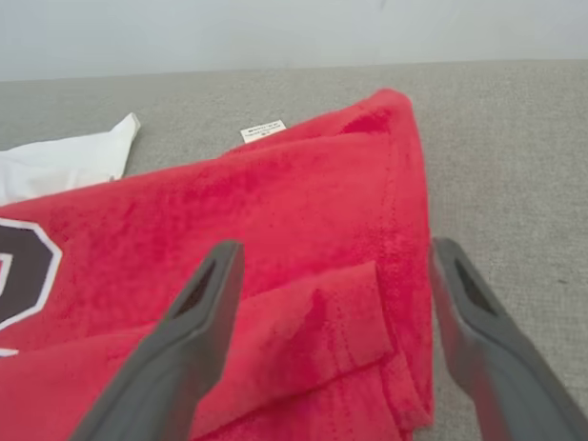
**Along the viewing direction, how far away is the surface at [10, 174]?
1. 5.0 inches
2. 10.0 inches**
2

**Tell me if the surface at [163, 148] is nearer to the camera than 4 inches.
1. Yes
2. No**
2

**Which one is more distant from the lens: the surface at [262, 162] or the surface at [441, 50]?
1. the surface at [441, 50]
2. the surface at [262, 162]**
1

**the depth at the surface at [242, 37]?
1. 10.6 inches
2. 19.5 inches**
2

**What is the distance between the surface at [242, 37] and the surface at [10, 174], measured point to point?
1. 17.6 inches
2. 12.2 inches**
2

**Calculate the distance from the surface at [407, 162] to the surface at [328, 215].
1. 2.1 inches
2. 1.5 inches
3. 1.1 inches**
2

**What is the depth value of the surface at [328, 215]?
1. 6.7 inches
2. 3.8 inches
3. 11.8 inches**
1

